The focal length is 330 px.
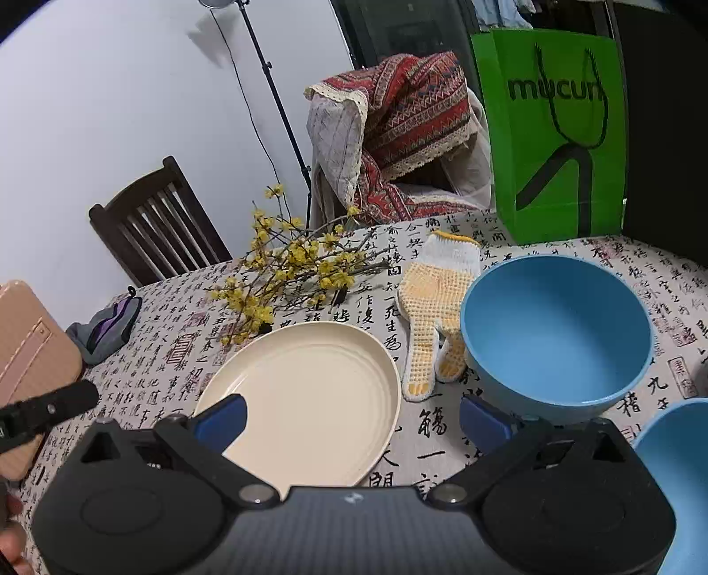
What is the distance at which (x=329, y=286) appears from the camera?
0.39 meters

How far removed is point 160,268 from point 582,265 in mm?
1016

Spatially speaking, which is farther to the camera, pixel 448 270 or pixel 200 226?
pixel 200 226

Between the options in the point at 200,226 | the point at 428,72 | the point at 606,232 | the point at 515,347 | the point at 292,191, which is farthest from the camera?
the point at 292,191

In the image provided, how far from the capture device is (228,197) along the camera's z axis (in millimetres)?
1305

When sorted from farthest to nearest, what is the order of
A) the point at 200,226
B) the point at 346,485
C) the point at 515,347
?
the point at 200,226 > the point at 515,347 > the point at 346,485

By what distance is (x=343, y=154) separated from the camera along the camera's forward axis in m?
0.74

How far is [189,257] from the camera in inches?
39.10

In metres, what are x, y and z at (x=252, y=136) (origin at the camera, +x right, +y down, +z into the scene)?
(-0.547, -0.981, 1.510)

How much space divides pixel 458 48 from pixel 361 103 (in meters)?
1.22

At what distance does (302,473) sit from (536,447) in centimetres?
22.1

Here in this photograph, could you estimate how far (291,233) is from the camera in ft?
1.35

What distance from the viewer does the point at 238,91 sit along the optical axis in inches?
53.71

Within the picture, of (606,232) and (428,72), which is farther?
(428,72)

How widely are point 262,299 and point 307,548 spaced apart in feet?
1.38

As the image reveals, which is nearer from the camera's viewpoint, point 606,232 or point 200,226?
point 606,232

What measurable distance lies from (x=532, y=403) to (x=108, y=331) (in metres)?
0.69

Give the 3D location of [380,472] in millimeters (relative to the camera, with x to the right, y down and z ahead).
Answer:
(20, 117, 232)

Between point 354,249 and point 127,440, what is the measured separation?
378 mm

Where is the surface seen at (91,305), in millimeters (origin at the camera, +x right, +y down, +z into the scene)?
(-682, -36, 650)

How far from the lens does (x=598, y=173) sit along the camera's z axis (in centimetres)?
29.6

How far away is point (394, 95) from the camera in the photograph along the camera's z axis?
72.4 cm

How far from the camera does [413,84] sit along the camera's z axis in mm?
718
